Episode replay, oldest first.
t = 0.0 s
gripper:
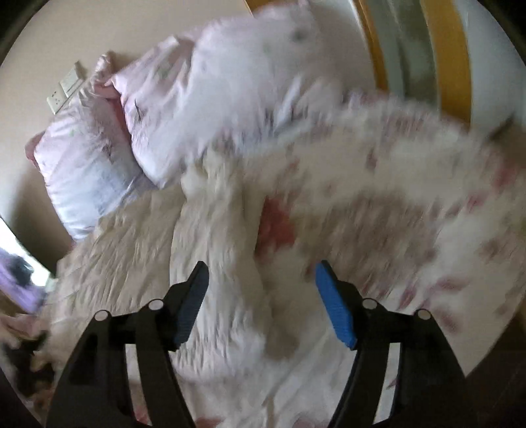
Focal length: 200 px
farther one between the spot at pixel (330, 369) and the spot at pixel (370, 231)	the spot at pixel (370, 231)
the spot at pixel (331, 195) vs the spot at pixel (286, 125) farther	the spot at pixel (286, 125)
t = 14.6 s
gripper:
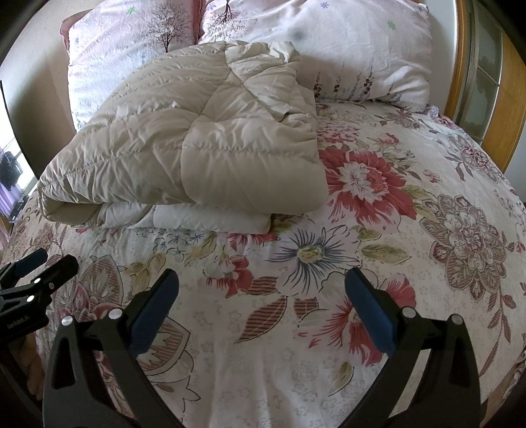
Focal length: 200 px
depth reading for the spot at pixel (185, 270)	14.6 centimeters
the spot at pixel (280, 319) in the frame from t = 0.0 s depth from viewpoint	15.9 centimeters
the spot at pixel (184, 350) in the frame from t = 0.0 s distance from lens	14.6 centimeters
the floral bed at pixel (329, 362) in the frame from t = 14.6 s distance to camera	9.7 centimeters
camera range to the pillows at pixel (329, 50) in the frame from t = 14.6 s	24.5 centimeters
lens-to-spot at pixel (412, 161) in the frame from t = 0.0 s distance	22.5 centimeters
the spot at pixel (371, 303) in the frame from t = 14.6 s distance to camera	7.9 centimeters
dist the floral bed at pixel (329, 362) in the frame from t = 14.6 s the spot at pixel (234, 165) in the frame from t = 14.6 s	13.6 centimeters
